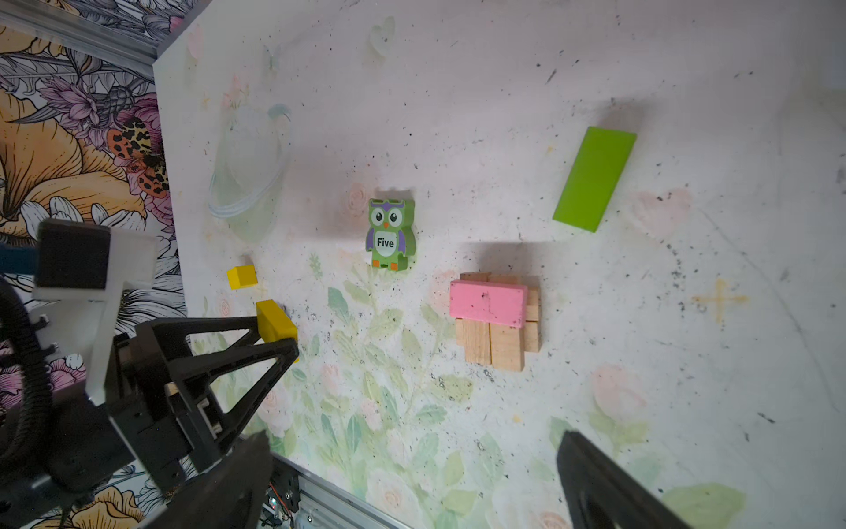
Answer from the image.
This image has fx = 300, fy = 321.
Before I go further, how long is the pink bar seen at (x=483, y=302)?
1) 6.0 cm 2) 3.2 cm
1)
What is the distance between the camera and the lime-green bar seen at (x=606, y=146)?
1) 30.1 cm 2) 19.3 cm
2)
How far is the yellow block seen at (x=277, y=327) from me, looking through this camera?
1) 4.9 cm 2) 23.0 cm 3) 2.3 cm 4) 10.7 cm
2)
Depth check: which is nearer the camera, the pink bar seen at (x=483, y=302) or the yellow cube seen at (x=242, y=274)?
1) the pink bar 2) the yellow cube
1)
